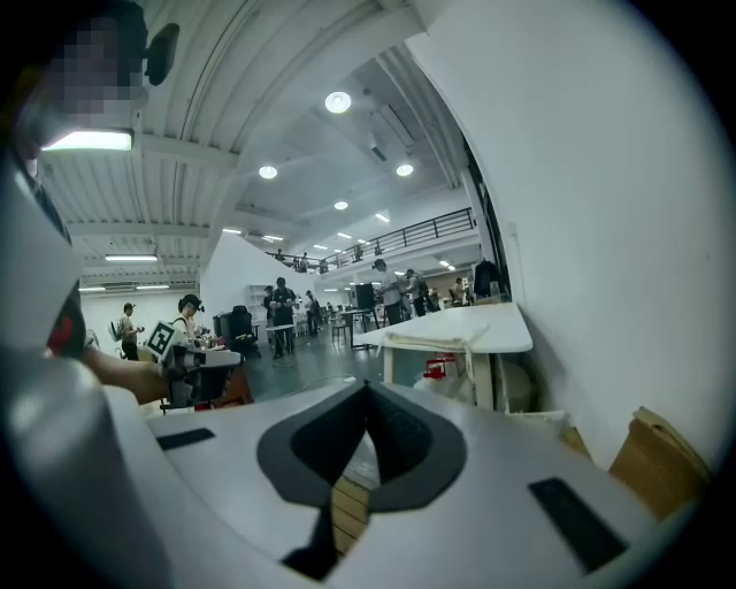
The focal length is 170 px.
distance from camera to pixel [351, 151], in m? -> 4.884 m
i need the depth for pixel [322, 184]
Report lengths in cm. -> 613.4 cm
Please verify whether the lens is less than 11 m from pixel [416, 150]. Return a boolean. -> true
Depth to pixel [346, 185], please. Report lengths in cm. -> 639.7 cm
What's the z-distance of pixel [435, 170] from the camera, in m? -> 5.811 m
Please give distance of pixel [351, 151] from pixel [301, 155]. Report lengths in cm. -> 166.2 cm
